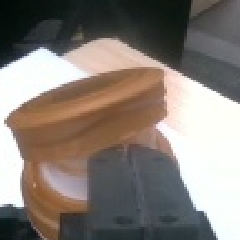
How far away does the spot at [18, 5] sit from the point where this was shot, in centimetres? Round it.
106cm
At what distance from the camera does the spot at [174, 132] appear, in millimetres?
500mm
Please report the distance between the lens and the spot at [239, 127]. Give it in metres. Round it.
0.51m
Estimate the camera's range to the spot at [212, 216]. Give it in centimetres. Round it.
39cm
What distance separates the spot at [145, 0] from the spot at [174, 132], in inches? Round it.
37in
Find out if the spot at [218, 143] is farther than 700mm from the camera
No
